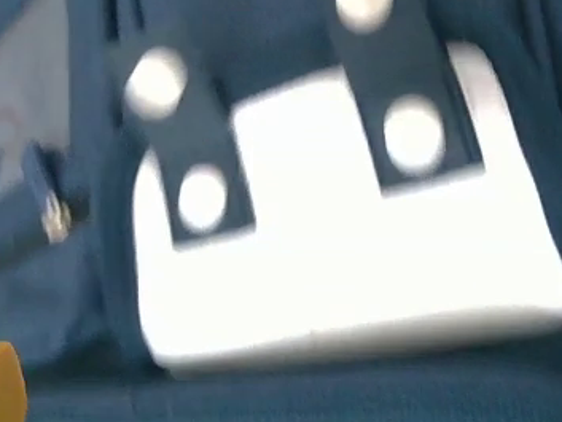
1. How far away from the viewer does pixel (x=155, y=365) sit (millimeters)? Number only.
189
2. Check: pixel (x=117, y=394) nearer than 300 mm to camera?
Yes
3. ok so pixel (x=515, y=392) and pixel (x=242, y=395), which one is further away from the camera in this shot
pixel (x=242, y=395)
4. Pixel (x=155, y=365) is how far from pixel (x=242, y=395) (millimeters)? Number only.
36
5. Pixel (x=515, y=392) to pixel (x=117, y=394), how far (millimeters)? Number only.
110
